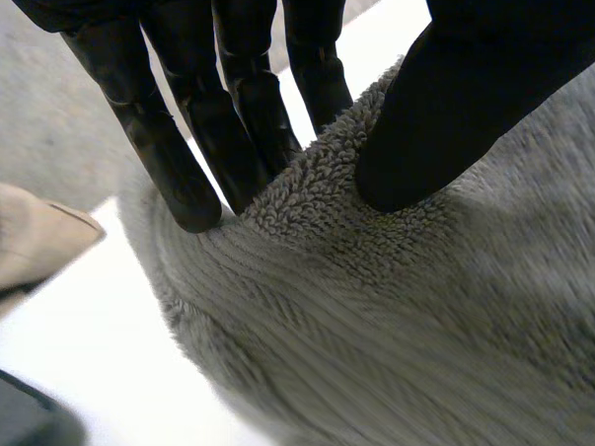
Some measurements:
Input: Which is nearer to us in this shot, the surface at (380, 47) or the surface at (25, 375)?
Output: the surface at (25, 375)
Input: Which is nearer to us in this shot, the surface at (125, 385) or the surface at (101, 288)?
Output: the surface at (125, 385)
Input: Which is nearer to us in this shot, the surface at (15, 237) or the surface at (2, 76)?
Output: the surface at (15, 237)
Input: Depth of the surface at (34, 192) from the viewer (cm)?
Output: 49.7 cm
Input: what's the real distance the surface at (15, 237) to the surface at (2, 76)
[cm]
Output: 21.8 cm
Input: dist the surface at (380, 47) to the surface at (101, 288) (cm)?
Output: 35.5 cm
